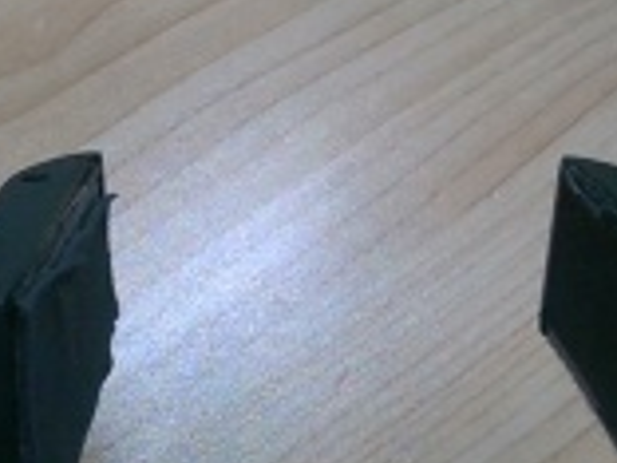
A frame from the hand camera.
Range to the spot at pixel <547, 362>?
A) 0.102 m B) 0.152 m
B
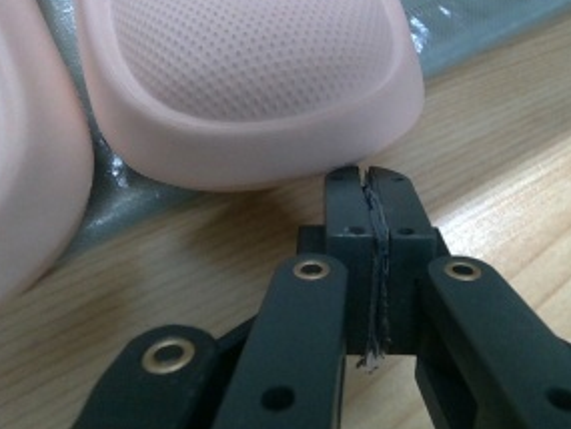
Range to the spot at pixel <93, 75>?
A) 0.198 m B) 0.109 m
B
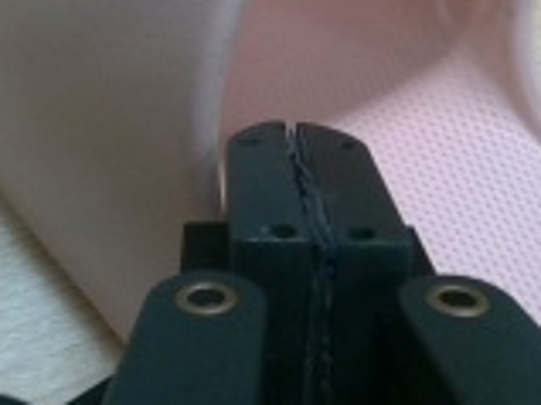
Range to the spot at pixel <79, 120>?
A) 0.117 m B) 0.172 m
A
